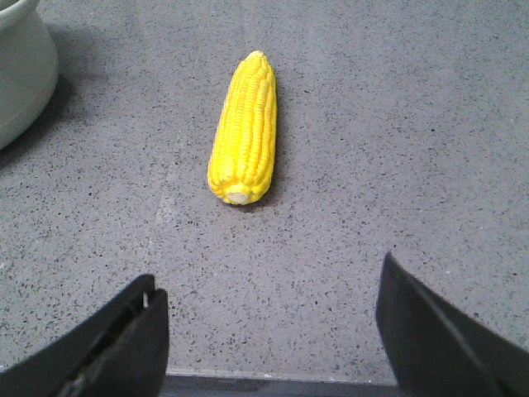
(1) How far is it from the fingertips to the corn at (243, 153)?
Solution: The corn at (243, 153) is located 201 mm from the end effector's fingertips.
